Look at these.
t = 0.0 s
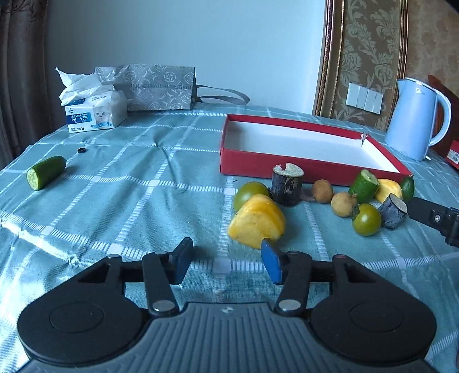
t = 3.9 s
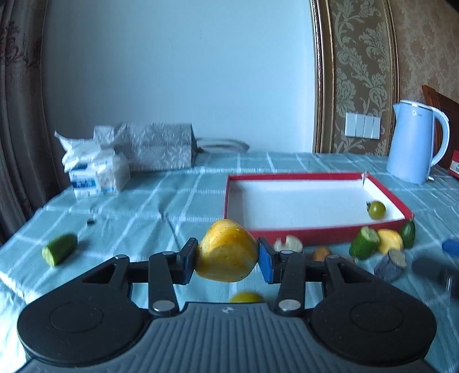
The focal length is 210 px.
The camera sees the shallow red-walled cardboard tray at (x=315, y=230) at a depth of 10.0 inches.
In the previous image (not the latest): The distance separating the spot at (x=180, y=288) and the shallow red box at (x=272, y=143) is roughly 11.7 inches.
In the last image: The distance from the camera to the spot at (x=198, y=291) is 8.6 inches.
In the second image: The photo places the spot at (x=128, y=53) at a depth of 26.9 inches.
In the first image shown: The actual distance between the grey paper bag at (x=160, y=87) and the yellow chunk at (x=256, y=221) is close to 18.9 inches.
